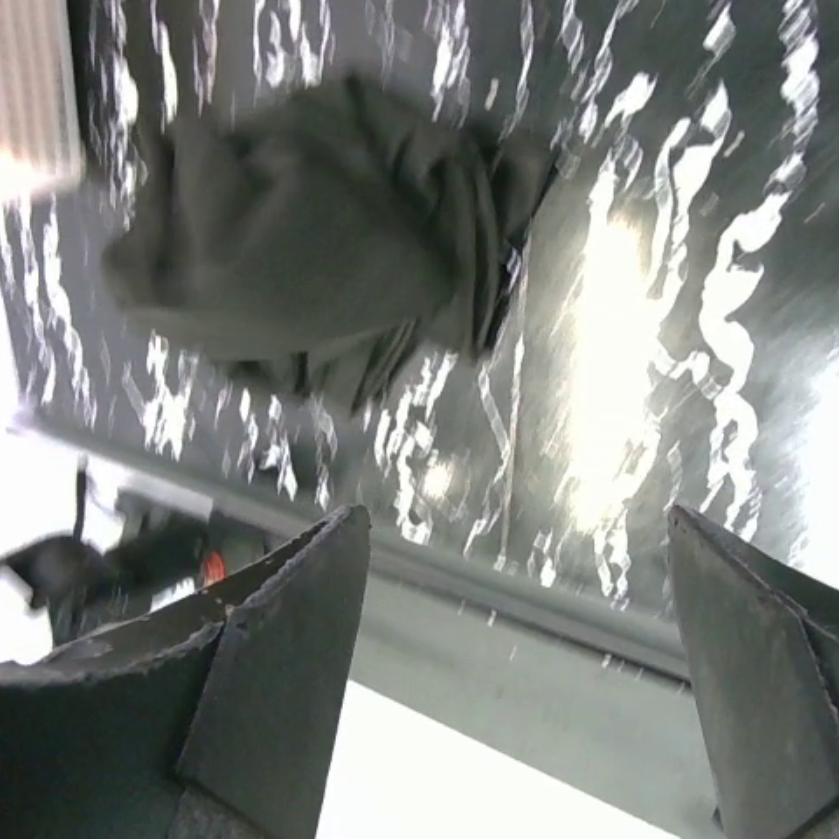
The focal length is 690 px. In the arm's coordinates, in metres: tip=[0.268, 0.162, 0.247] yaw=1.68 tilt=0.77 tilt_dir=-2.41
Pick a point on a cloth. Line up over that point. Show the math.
Cloth: pixel (317, 236)
Where the gripper would land: (746, 354)
Offset right in the picture ≈ -0.218 m
Offset up in the picture ≈ 0.060 m
Picture right, in the arm's axes = (cos(yaw), sin(yaw)) = (cos(1.68), sin(1.68)) = (-0.109, 0.994)
Picture up, in the arm's axes = (-sin(yaw), cos(yaw)) = (-0.994, -0.109)
Move = offset right × picture right + offset up × picture up = -0.218 × (-0.109, 0.994) + 0.060 × (-0.994, -0.109) = (-0.036, -0.223) m
New position = tip + move = (0.268, 0.162) + (-0.036, -0.223) = (0.232, -0.061) m
Length of the move = √((-0.036)² + (-0.223)²) = 0.226 m
Lined up to begin with (within 0.02 m)? 0.226 ≥ 0.02, so no
